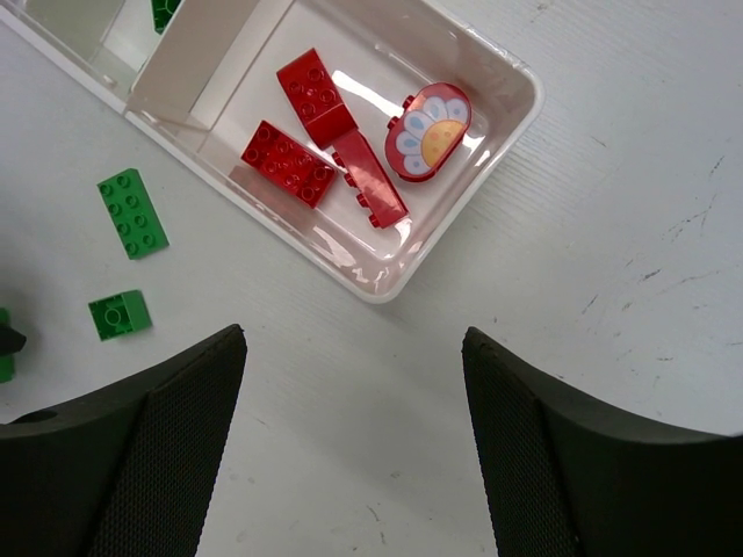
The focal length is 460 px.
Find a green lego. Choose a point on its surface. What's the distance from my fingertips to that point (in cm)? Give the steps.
Where the fingertips would meet: at (352, 336), depth ~ 14.9 cm
Green lego: at (130, 208), depth ~ 34.7 cm
Forward = object depth - fingertip depth = 34.7 - 14.9 = 19.8 cm
Right of the fingertips ~ -17.9 cm
Down from the fingertips ~ -7.6 cm
Straight-line distance = sqrt(forward**2 + right**2 + down**2) = sqrt(19.8**2 + (-17.9)**2 + (-7.6)**2) = 27.8 cm
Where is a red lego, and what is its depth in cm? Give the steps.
Location: (293, 167)
Edges: (251, 140), (327, 190)
Span in pixels = sqrt((327 - 251)**2 + (190 - 140)**2) = 91 px
Real span ~ 6.5 cm
Depth = focal length * real span / span in pixels = 460 * 6.5 / 91 = 32.9 cm
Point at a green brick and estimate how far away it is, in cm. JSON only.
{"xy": [6, 368], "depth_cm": 38.7}
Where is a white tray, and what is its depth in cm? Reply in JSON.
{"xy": [197, 86], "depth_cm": 32.4}
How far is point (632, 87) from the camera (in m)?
0.30
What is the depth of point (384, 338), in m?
0.34
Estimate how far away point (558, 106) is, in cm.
30.3
